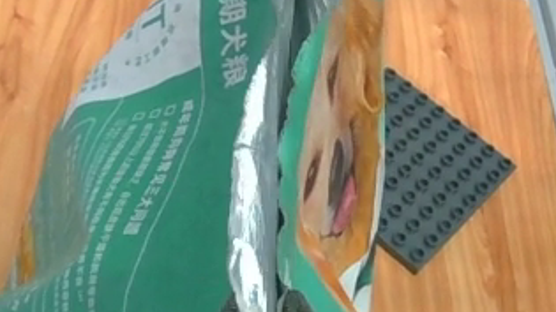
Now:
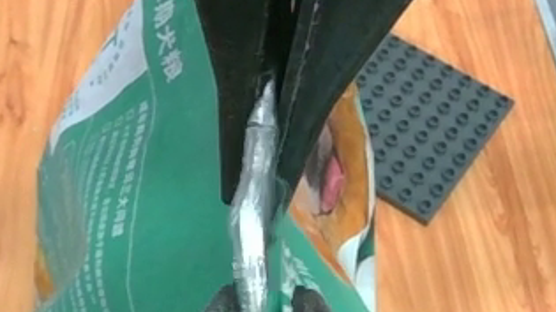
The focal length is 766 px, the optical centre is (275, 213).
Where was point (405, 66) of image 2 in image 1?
[413, 112]
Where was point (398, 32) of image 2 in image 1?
[410, 78]
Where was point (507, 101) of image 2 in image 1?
[509, 164]
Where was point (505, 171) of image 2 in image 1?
[499, 234]
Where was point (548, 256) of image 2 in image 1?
out of view
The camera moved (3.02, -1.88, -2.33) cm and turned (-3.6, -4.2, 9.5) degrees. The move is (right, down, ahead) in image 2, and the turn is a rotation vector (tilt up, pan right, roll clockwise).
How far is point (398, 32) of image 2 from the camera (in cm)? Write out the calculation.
In image 1: (410, 78)
Lens distortion: small
Corrected for the turn = (410, 78) rotated by (3.6, 4.2, -9.5) degrees = (442, 0)
Disparity in x = 442 − 398 = 44 px
Pixels from centre = 442 − 275 = 167 px
Depth = (focal length × move right − pixels from centre × move ahead) ÷ disparity = (766 × 3.02 − 167 × (-2.33)) ÷ 44 = (2313.32 − (-389.11)) ÷ 44 = 2702.43 ÷ 44 = 61.4 cm
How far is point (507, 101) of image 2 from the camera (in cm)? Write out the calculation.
In image 1: (509, 164)
Lens distortion: small
Corrected for the turn = (509, 164) rotated by (3.6, 4.2, -9.5) degrees = (558, 70)
Disparity in x = 558 − 507 = 51 px
Pixels from centre = 558 − 275 = 283 px
Depth = (focal length × move right − pixels from centre × move ahead) ÷ disparity = (766 × 3.02 − 283 × (-2.33)) ÷ 51 = (2313.32 − (-659.39)) ÷ 51 = 2972.71 ÷ 51 = 58.3 cm
